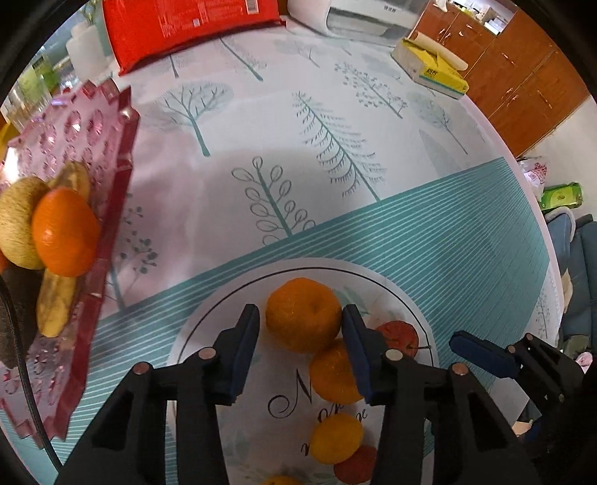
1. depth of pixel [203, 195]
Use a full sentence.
From the look of it, pixel [203, 195] is 15.2 centimetres from the camera.
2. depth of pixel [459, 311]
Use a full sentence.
From the look of it, pixel [459, 311] is 16.4 centimetres from the camera.
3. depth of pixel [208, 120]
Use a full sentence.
From the look of it, pixel [208, 120] is 17.3 centimetres from the camera.
